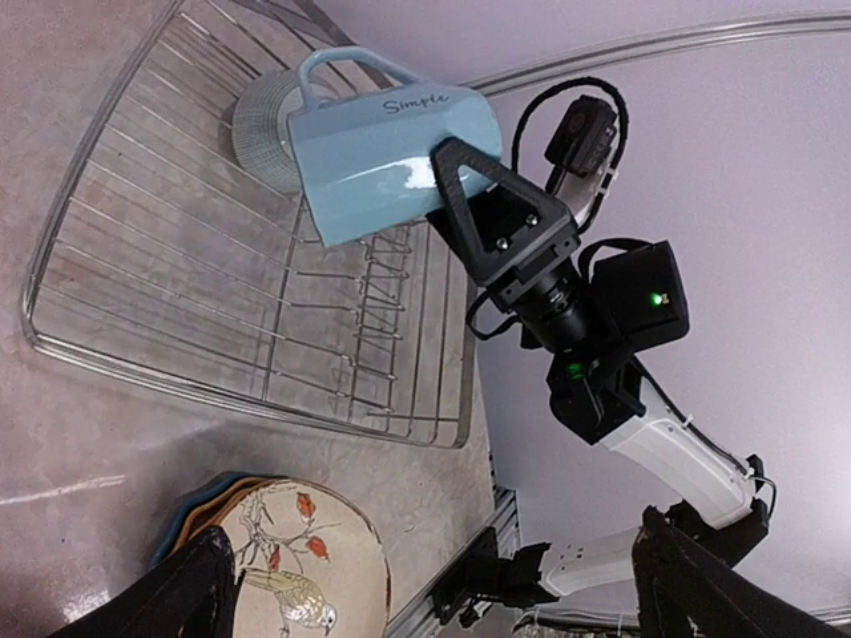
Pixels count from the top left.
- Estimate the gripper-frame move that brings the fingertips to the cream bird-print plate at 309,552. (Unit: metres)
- Left: 0.094 metres, down: 0.227 metres, forward: 0.159 metres
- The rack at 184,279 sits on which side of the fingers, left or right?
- Left
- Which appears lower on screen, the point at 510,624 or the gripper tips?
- The point at 510,624
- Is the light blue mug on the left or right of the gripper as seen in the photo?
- Left
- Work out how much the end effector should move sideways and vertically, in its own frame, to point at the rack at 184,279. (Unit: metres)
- Left: 0.186 metres, down: 0.029 metres
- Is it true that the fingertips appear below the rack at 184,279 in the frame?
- Yes
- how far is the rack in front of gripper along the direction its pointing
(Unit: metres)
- Roughly 0.246 metres
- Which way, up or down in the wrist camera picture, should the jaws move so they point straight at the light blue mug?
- Up
